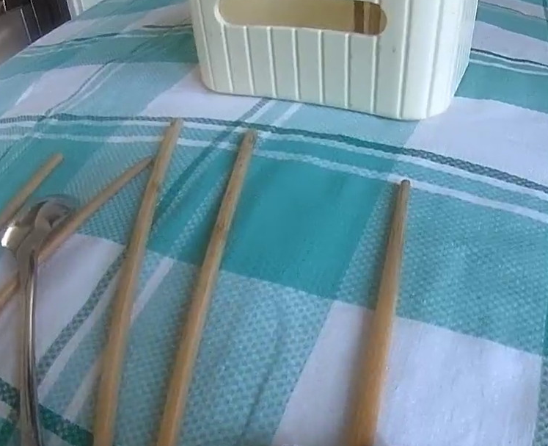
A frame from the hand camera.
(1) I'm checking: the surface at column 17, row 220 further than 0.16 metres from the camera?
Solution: yes
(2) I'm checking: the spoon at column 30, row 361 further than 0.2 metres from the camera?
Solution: no
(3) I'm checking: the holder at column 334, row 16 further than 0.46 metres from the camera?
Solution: no
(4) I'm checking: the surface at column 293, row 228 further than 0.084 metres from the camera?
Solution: yes
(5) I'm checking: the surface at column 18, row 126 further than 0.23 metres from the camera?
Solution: yes
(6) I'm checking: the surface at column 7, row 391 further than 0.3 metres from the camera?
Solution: no
